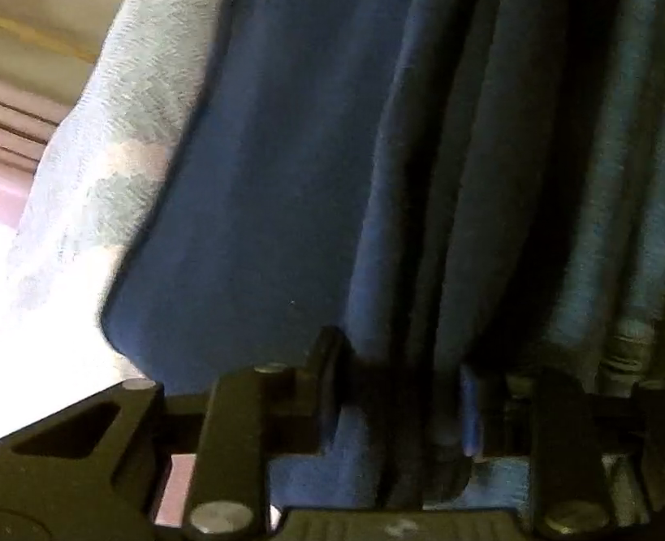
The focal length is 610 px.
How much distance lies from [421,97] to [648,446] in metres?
0.085

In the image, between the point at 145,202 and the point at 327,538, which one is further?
the point at 145,202

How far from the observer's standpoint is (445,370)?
12.5cm

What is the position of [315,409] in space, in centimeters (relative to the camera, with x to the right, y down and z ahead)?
(-0.3, 2.6, 10.8)

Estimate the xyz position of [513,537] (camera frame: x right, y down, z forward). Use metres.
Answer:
(0.020, 0.031, 0.062)

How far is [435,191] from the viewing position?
12.8 cm

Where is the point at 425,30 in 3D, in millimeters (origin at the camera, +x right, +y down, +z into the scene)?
(20, -53, 123)

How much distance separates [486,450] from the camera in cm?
10.4

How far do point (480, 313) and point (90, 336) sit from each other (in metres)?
0.476

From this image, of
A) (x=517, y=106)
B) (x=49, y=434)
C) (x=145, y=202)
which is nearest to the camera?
(x=49, y=434)

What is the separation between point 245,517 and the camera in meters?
0.068

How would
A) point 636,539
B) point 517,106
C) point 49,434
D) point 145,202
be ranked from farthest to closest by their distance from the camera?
1. point 145,202
2. point 517,106
3. point 49,434
4. point 636,539

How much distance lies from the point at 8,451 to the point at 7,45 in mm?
2020

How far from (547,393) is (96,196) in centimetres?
55.0

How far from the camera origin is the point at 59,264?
0.634 metres

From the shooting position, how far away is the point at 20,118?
1.592 m

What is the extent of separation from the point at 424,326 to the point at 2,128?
5.903ft

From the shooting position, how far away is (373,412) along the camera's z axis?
0.442ft

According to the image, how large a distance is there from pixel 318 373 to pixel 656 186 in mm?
107

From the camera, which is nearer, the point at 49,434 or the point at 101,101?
the point at 49,434

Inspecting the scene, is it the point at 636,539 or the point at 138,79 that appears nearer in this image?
the point at 636,539

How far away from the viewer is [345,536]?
0.065 metres

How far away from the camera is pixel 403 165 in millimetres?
127
